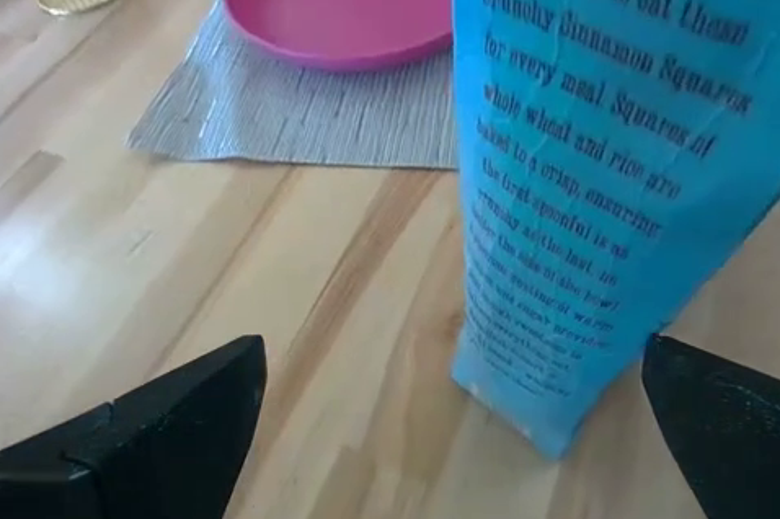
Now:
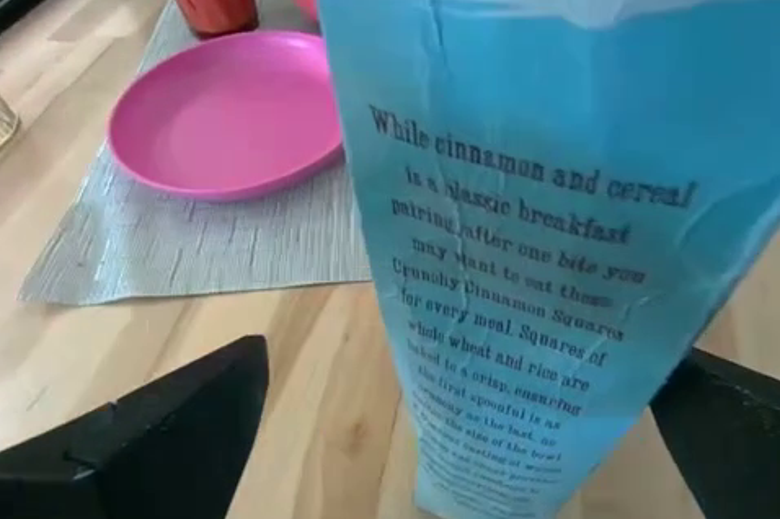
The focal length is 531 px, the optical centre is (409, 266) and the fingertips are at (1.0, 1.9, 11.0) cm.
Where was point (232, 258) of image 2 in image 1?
[338, 132]
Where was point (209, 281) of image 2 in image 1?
[314, 151]
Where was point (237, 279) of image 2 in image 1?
[342, 153]
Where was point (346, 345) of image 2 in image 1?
[449, 233]
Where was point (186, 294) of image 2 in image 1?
[290, 161]
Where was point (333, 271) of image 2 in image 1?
[442, 157]
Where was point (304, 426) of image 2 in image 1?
[399, 307]
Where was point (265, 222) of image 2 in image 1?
[374, 100]
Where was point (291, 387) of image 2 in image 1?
[389, 264]
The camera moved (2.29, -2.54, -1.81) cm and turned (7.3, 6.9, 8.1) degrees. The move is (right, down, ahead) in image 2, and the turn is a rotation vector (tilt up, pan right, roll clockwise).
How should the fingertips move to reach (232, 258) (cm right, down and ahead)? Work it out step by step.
In image 1: (338, 132)
Lens distortion: small
Corrected for the turn = (338, 132) rotated by (-7.3, -6.9, -8.1) degrees = (260, 215)
Disparity in y = 215 - 258 = -43 px
Pixels from centre = 215 - 266 = -51 px
Depth = (focal length · move down - pixels from centre · move ahead) / disparity = (531 · (-2.54) - (-51) · (-1.81)) / (-43) = (-1348.74 - 92.31) / (-43) = -1441.05 / (-43) = 33.5 cm
Right of the camera = (x - centre x) · depth / focal length = (232 - 409) · 33.5 / 531 = -11.2 cm
Down from the camera = (y - centre y) · depth / focal length = (258 - 266) · 33.5 / 531 = -0.5 cm
Offset = (right, down, depth) - fingertips = (-11.2, -0.5, 33.5) - (1.0, 1.9, 11.0) = (-12.2, -2.4, 22.5) cm
Between the fingers? no
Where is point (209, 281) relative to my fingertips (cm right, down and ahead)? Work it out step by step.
In image 1: (314, 151)
Lens distortion: small
Corrected for the turn = (314, 151) rotated by (-7.3, -6.9, -8.1) degrees = (238, 237)
Disparity in y = 237 - 281 = -44 px
Pixels from centre = 237 - 266 = -29 px
Depth = (focal length · move down - pixels from centre · move ahead) / disparity = (531 · (-2.54) - (-29) · (-1.81)) / (-44) = (-1348.74 - 52.49) / (-44) = -1401.23 / (-44) = 31.8 cm
Right of the camera = (x - centre x) · depth / focal length = (209 - 409) · 31.8 / 531 = -12.0 cm
Down from the camera = (y - centre y) · depth / focal length = (281 - 266) · 31.8 / 531 = 0.9 cm
Offset = (right, down, depth) - fingertips = (-12.0, 0.9, 31.8) - (1.0, 1.9, 11.0) = (-13.0, -1.0, 20.8) cm
Between the fingers? no
